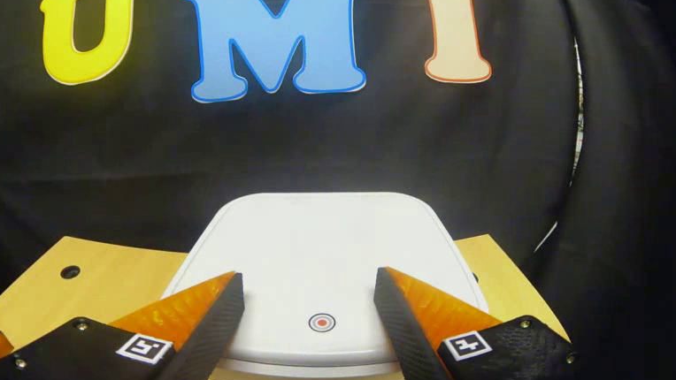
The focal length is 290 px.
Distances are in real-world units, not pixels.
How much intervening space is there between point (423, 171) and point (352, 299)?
499 millimetres

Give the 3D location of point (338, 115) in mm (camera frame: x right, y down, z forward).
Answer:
(2, -162, 522)

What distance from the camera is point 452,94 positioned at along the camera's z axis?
535 millimetres

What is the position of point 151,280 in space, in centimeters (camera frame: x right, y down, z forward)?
(-36.8, 22.3, 45.4)

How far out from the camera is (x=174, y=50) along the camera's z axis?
39.5 centimetres

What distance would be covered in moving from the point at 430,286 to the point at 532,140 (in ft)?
2.22

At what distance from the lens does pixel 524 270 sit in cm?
78.0

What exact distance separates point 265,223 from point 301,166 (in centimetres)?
33.7

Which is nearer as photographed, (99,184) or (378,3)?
(378,3)

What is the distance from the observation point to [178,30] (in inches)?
14.73

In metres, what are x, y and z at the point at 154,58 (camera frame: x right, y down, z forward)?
(-0.344, -0.272, 0.391)

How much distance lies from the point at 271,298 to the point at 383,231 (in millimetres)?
112

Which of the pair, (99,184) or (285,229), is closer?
(285,229)

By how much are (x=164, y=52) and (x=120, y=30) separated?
116 mm

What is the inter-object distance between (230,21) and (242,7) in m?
0.04

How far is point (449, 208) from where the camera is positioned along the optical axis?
667 mm

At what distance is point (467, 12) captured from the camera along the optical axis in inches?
17.55

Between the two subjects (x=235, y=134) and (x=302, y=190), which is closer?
(x=235, y=134)

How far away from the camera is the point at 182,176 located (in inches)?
20.84

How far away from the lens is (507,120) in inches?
22.63

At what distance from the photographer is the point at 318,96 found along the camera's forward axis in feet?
1.63

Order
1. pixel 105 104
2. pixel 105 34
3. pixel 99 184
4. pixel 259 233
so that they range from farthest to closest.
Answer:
1. pixel 99 184
2. pixel 105 104
3. pixel 105 34
4. pixel 259 233

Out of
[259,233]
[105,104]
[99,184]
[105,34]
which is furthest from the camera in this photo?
[99,184]
